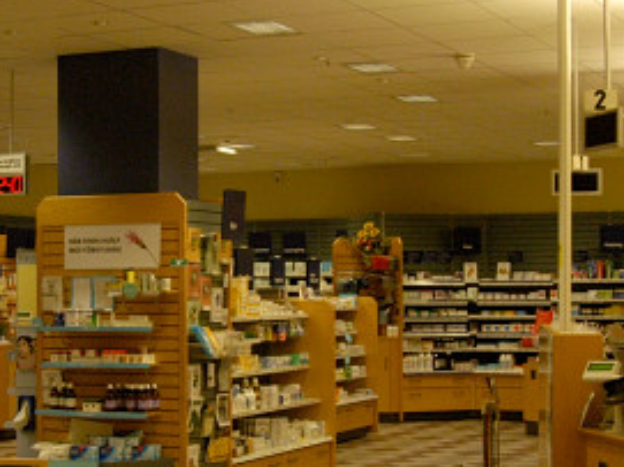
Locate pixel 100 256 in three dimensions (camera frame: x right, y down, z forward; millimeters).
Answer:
(-1571, 170, 9646)

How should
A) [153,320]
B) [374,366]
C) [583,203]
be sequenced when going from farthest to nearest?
[583,203]
[374,366]
[153,320]

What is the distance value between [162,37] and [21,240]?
742cm

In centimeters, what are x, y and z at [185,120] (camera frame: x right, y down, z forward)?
(-106, -94, 1095)

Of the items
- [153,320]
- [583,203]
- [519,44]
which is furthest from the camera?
[583,203]

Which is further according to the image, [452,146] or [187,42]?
[452,146]

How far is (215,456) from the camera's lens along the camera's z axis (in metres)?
9.74

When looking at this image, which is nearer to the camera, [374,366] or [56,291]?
[56,291]

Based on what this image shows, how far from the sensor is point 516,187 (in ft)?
71.9

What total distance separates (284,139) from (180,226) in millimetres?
9081

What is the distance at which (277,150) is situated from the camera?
20.1 meters

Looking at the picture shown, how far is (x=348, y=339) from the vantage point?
15.5 m

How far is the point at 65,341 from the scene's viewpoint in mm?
9701

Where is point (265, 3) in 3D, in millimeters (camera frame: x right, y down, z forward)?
(-332, -1640, 9408)

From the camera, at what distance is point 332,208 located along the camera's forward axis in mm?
22984

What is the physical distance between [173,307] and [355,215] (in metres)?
13.3

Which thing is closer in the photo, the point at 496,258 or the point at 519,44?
the point at 519,44

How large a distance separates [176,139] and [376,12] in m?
2.01

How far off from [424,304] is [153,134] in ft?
29.0

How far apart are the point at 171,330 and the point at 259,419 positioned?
1.99m

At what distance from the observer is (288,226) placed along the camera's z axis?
23.1 meters

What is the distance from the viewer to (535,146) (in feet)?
64.0

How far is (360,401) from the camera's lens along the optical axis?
15.6 meters
